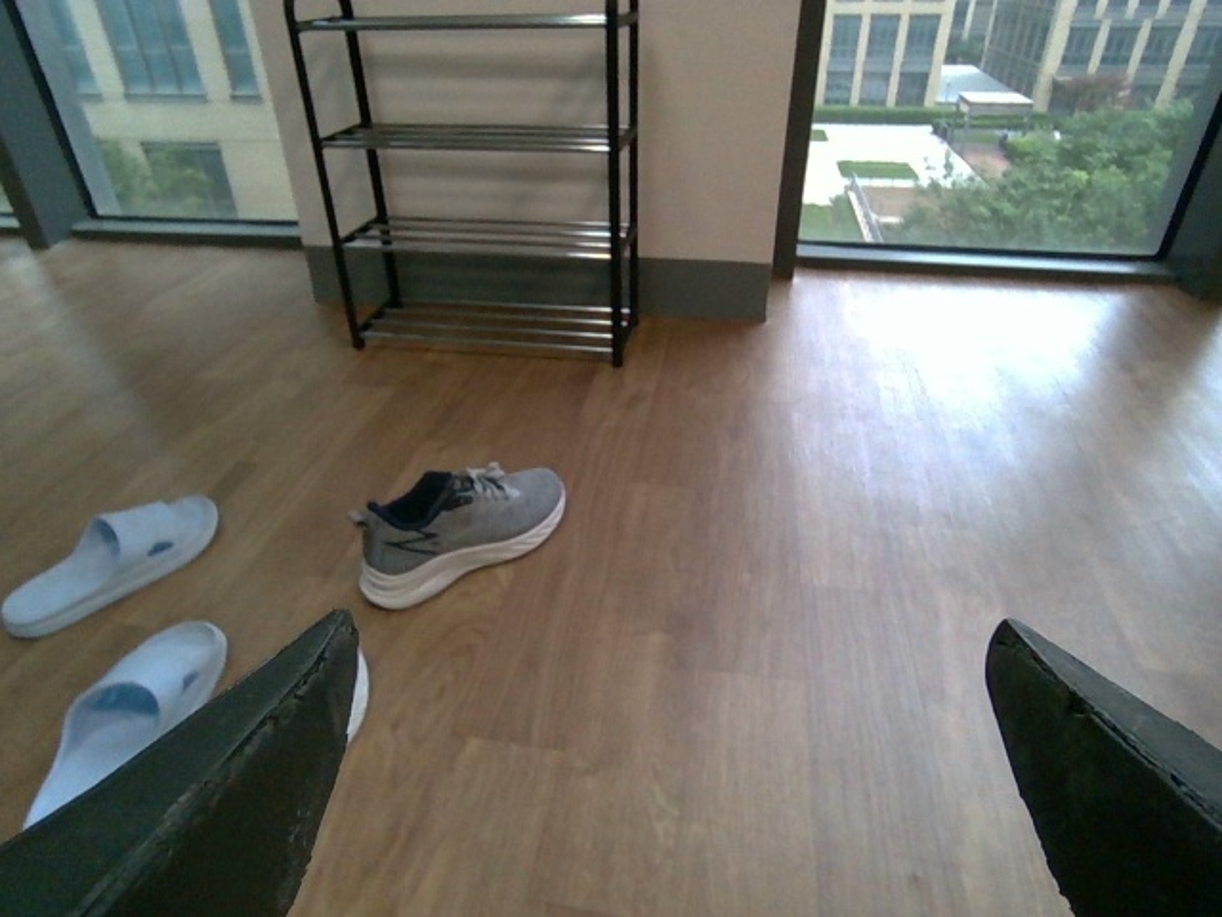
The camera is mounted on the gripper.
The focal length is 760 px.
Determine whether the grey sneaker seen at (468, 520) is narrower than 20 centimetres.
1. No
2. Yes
2. Yes
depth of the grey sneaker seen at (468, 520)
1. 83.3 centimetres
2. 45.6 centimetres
1. 83.3 centimetres
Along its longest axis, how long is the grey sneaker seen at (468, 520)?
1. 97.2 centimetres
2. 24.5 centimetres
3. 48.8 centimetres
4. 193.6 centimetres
2. 24.5 centimetres
